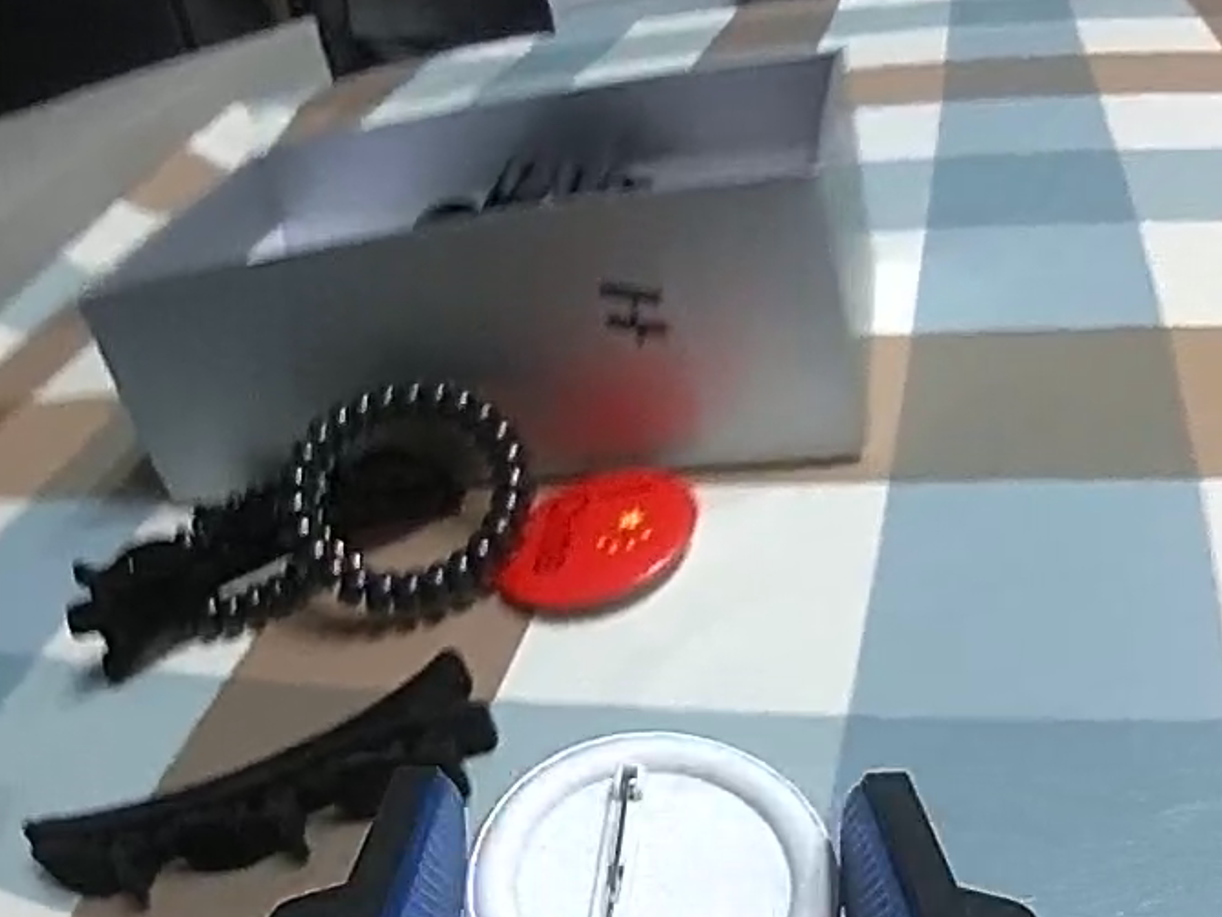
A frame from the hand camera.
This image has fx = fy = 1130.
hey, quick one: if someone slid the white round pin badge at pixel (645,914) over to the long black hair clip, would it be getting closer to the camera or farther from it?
Farther.

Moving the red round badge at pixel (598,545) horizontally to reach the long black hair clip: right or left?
Left.

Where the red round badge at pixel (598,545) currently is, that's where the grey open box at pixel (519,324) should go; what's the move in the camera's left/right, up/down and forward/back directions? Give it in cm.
1.7 centimetres to the right / 4.5 centimetres down / 1.0 centimetres back.

